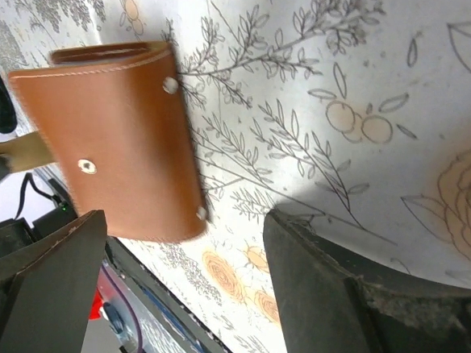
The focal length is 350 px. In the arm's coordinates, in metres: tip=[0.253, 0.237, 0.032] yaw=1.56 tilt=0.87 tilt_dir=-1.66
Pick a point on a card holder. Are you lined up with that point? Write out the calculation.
Card holder: pixel (102, 103)
Spot straight below the gripper: (231, 182)
Gap right in the image ≈ -0.045 m
Gap up in the image ≈ 0.037 m
Image right, in the arm's axes = (cos(yaw), sin(yaw)) = (cos(1.56), sin(1.56)) = (0.011, 1.000)
Image up, in the arm's axes = (-sin(yaw), cos(yaw)) = (-1.000, 0.011)
Move = gap right × image right + gap up × image up = -0.045 × (0.011, 1.000) + 0.037 × (-1.000, 0.011) = (-0.037, -0.045) m
Target = tip + move = (0.253, 0.237) + (-0.037, -0.045) = (0.216, 0.192) m
Length of the move = √((-0.037)² + (-0.045)²) = 0.058 m
Lined up (within 0.02 m)? 0.058 ≥ 0.02, so no
